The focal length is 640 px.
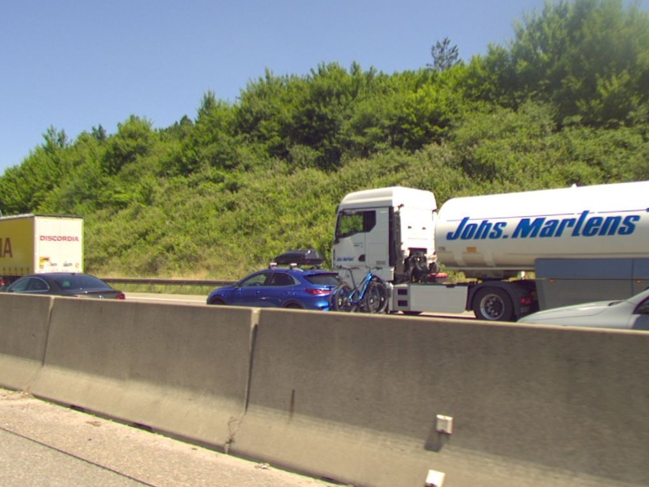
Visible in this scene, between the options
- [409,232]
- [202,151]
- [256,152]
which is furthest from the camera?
[202,151]

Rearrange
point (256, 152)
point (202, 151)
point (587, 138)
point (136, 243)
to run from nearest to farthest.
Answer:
point (587, 138)
point (136, 243)
point (256, 152)
point (202, 151)

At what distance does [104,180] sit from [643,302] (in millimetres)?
60425

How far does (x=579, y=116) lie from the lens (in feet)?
107

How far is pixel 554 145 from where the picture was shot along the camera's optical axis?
31948 millimetres

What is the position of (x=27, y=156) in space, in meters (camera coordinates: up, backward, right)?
(10.21, -76.35, -35.92)

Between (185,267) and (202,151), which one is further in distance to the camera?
(202,151)

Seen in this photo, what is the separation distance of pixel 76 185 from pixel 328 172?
34447 millimetres

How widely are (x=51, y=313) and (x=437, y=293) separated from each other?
10.7 meters

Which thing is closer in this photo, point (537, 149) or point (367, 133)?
point (537, 149)

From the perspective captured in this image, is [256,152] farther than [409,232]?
Yes

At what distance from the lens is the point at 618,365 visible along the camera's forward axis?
11.0ft

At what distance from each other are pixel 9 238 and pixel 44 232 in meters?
3.17

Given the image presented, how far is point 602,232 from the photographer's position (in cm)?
1378

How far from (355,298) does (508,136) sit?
2277cm

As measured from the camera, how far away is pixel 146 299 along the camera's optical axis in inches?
245

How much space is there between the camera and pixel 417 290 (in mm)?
16601

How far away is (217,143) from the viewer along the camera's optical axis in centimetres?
5285

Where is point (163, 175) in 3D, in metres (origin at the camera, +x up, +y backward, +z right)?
(5.87, -56.73, -14.48)

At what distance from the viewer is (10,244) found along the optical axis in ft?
104

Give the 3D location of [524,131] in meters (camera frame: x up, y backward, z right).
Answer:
(5.51, -32.58, 10.08)

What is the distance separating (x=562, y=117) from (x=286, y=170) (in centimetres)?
1852

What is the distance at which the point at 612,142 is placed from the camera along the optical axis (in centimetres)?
2973
